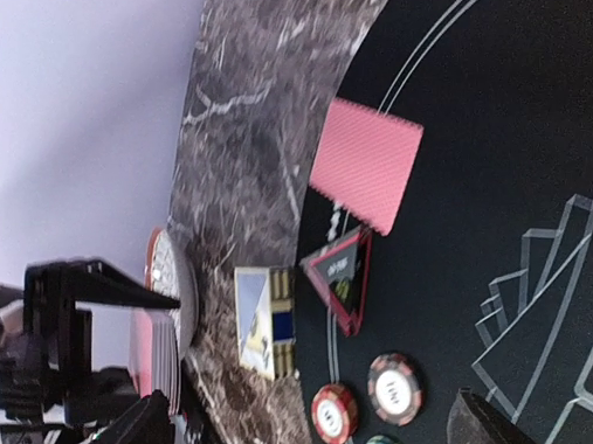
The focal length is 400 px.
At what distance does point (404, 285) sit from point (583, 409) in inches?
4.61

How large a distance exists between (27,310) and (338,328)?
0.675 feet

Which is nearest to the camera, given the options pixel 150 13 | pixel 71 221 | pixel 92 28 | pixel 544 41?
pixel 544 41

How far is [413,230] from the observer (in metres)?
0.210

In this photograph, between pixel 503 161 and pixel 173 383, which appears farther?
pixel 173 383

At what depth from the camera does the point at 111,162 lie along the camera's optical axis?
596mm

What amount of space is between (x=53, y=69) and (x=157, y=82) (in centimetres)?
17.1

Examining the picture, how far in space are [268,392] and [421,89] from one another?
28.9cm

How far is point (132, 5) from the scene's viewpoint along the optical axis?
52.4cm

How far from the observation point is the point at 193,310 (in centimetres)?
48.8

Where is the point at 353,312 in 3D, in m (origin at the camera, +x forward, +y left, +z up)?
(0.245, -0.036, -0.057)

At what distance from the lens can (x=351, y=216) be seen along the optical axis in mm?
254

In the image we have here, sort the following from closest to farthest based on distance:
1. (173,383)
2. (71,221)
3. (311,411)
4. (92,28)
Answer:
(173,383), (311,411), (92,28), (71,221)

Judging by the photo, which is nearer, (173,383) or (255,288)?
(173,383)

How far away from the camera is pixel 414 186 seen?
210 millimetres

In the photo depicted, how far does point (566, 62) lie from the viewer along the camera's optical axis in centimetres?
13.4

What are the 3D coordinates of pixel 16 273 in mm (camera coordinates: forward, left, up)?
(565, 476, -89)

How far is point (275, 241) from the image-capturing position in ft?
1.118

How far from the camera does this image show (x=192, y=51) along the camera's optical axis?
0.596 meters

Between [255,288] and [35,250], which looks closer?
[255,288]

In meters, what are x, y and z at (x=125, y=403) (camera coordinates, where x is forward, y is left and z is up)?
(0.232, 0.114, -0.121)

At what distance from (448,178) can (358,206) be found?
2.73 inches

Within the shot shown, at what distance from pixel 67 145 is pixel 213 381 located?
0.415 m
